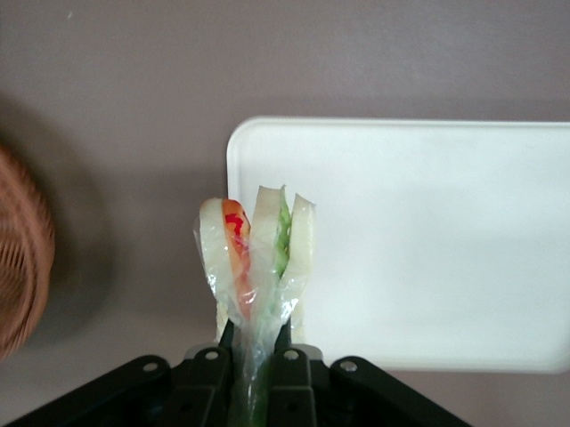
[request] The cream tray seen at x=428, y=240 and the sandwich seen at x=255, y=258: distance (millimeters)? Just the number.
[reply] 257
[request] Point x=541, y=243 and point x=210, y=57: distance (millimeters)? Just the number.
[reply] 367
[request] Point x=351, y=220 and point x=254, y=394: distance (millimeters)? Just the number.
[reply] 247
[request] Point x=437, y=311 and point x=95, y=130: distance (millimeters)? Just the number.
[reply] 392
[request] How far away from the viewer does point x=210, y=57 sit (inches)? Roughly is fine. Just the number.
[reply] 12
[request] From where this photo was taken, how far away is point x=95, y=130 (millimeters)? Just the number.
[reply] 327
